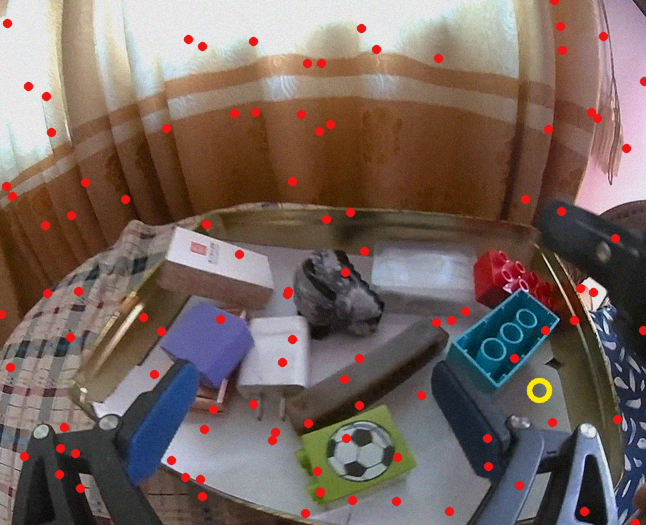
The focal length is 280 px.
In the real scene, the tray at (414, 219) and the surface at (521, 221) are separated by 25.4cm, point to point.
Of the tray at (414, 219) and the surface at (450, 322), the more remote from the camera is the tray at (414, 219).
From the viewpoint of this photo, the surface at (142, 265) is 27.5cm away.
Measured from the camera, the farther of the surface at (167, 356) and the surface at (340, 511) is the surface at (167, 356).
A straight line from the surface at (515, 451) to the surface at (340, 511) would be 8.8cm long.
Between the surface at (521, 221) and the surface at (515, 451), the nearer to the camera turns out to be the surface at (515, 451).
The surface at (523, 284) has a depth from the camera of 14.1cm.
